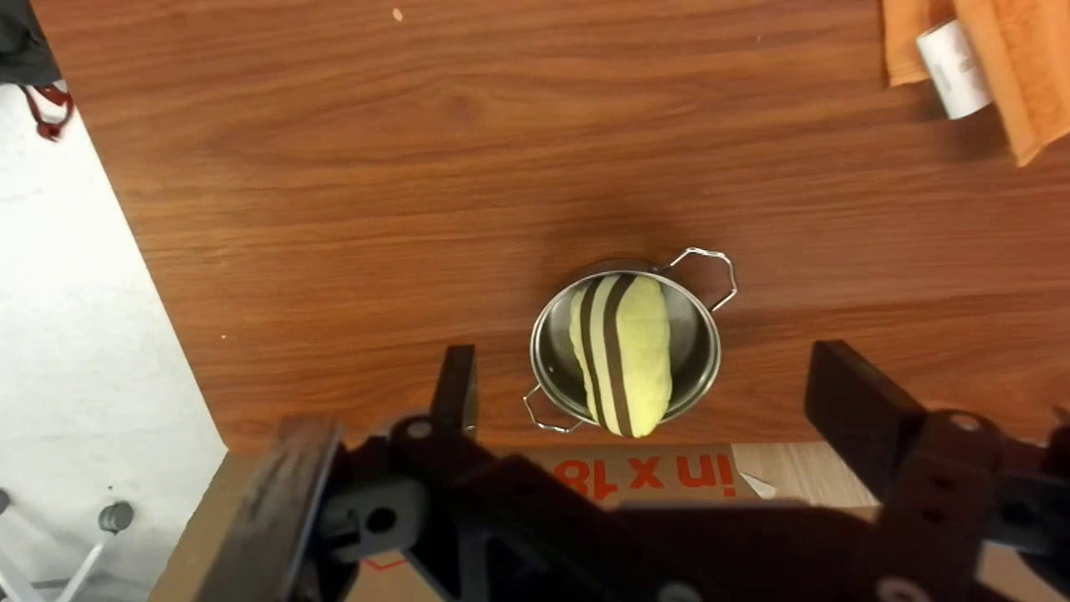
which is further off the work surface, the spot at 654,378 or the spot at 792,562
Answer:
the spot at 792,562
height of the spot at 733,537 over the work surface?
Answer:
approximately 24.4 cm
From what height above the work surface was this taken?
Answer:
approximately 30.7 cm
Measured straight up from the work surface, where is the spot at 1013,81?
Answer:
approximately 2.5 cm
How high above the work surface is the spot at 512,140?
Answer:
approximately 0.0 cm
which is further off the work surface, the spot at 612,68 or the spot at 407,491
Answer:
the spot at 407,491
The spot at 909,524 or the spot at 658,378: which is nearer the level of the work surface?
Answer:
the spot at 658,378
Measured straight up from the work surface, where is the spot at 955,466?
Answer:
approximately 22.9 cm
